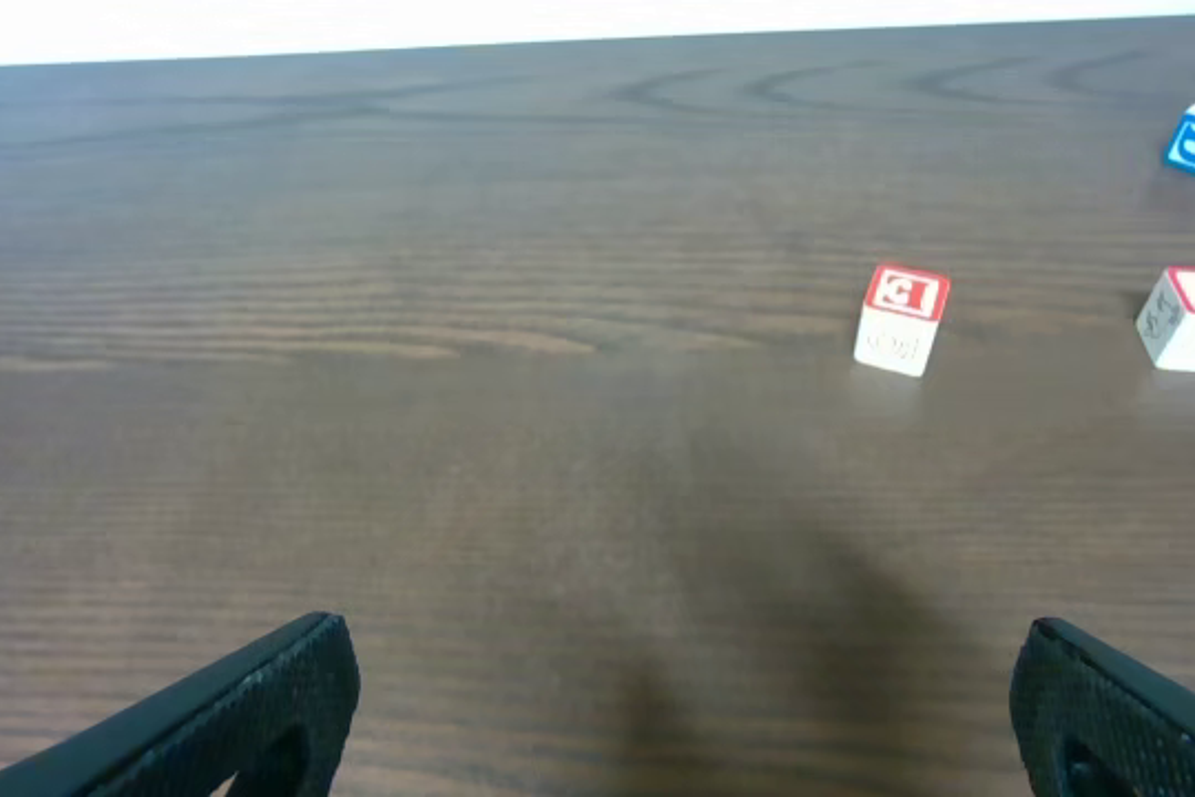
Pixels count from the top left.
**Question:** From what you can see, is the white block at <906, 299> too wide to fit between fingers opened to 60 millimetres? Write 1 for yes and 0 for no.
**Answer:** 0

**Question:** Camera stays still; the white block at <906, 299> moves. Right or left to be horizontally centred?
**Answer:** left

